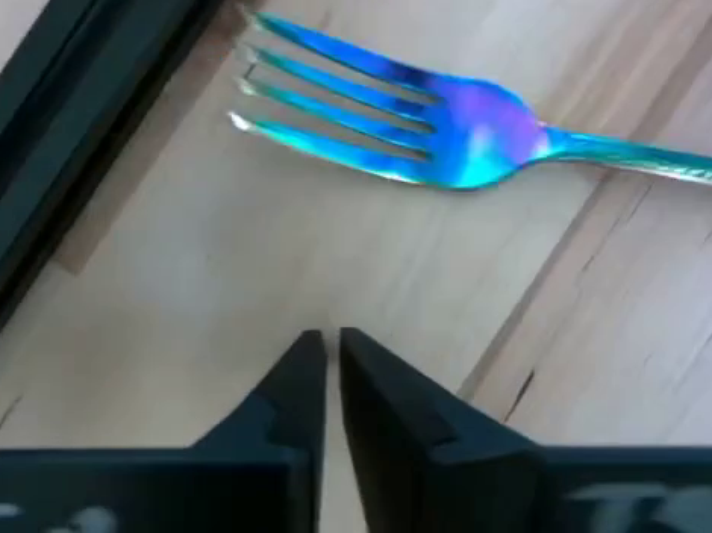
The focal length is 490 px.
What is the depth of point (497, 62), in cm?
9.6
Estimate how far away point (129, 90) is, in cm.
9.0
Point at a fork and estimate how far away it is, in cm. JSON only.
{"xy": [484, 138], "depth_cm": 9.5}
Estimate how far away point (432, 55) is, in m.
0.096
